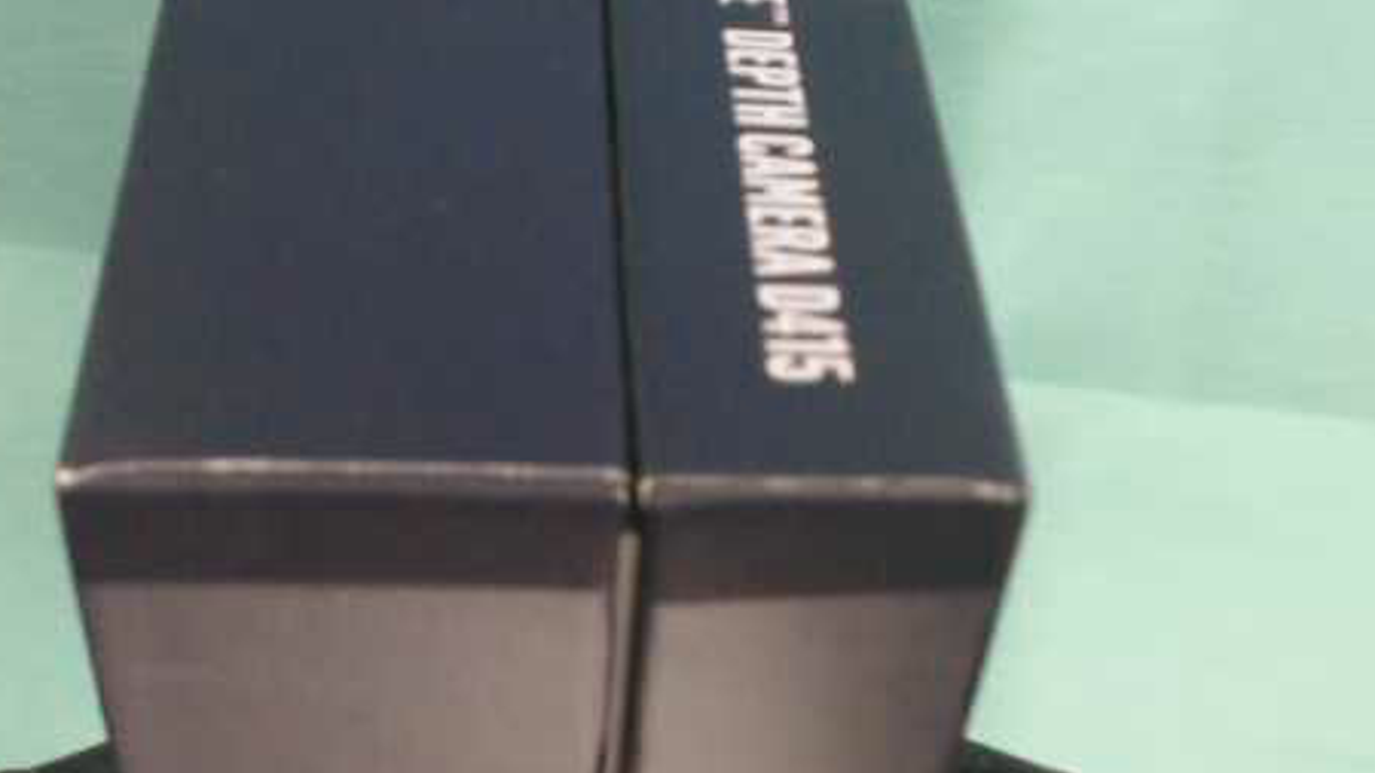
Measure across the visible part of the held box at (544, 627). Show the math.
Physical size ≈ 4.8 cm
Edges: (87, 627), (991, 627)
Size in the image = 991 - 87 = 904 px
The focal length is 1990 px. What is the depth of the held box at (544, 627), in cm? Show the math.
Depth = focal length × physical size / size in the image = 1990 × 4.8 / 904 = 10.6 cm
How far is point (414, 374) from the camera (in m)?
0.101
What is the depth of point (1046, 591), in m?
0.256
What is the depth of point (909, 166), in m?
0.117
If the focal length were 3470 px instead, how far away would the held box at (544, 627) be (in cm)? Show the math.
Depth = focal length × physical size / size in the image = 3470 × 4.8 / 904 = 18.4 cm
